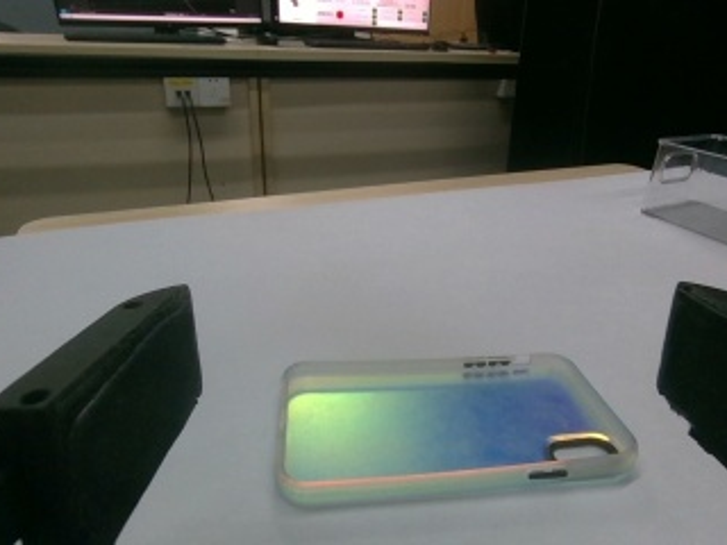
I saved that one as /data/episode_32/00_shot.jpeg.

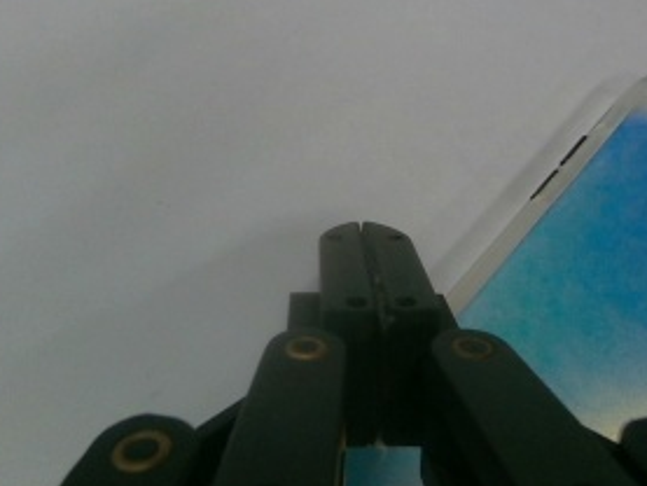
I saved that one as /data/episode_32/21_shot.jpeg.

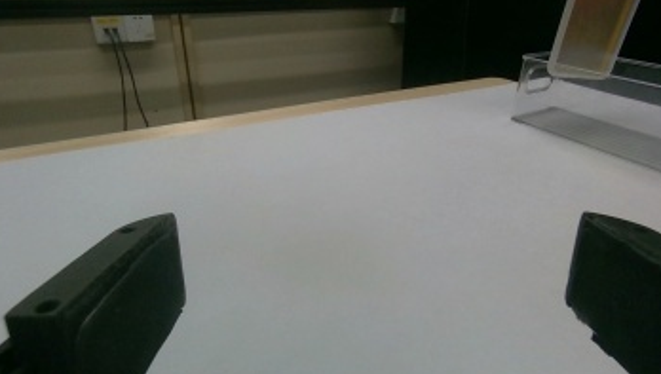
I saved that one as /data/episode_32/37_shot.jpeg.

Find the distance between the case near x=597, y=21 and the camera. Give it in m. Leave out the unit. 0.4
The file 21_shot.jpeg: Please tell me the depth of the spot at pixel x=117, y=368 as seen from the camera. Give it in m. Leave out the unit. 0.1
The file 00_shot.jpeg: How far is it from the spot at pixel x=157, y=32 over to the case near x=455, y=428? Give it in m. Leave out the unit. 1.7
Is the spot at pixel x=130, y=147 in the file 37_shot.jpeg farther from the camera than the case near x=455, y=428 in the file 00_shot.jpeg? yes
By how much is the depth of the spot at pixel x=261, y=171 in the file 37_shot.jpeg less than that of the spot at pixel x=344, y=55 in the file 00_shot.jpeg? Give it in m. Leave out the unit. 1.1
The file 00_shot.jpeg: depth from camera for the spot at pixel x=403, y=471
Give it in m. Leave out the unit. 0.2
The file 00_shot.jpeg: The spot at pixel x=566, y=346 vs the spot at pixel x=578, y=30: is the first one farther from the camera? no
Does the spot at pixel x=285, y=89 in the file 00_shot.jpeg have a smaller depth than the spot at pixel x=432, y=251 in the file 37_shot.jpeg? no
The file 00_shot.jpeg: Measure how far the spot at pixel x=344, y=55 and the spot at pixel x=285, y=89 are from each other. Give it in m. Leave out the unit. 0.2
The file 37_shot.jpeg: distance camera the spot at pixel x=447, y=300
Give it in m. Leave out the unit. 0.2
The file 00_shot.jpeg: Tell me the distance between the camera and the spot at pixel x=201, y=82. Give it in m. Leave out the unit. 1.4
